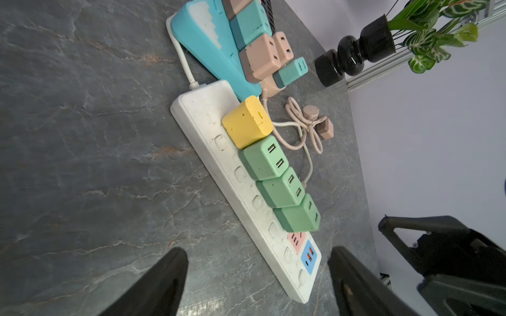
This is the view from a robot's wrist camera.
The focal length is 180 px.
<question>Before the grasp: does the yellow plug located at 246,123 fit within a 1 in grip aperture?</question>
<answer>No</answer>
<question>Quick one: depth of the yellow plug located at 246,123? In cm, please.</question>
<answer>18.9 cm</answer>
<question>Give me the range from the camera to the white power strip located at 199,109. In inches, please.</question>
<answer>7.6 in</answer>
